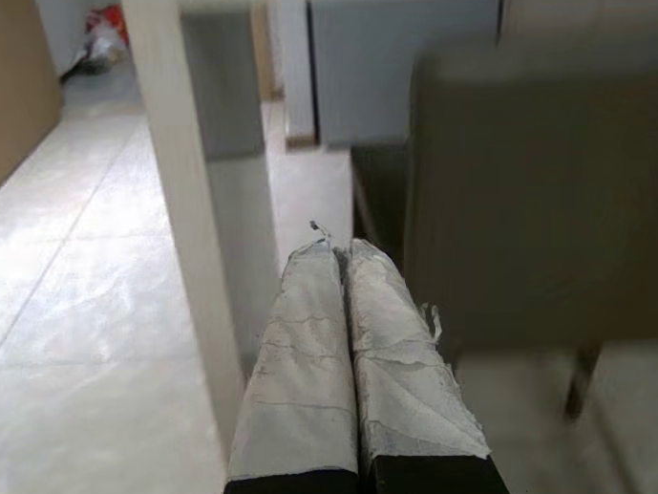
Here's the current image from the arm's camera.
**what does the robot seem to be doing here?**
Unclear, maybe just moving near furniture with the gripper closed

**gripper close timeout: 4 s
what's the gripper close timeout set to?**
The gripper close timeout is 4 s.

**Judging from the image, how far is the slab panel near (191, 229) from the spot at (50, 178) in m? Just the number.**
1.99

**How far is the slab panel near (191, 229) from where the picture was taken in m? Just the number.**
0.55

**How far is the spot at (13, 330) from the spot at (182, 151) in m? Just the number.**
1.21

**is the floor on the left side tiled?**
Yes, it's tiled.

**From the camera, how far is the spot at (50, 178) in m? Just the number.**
2.29

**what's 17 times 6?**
102

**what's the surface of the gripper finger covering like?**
It's a pale, wrinkled wrap with creases and frayed edges.

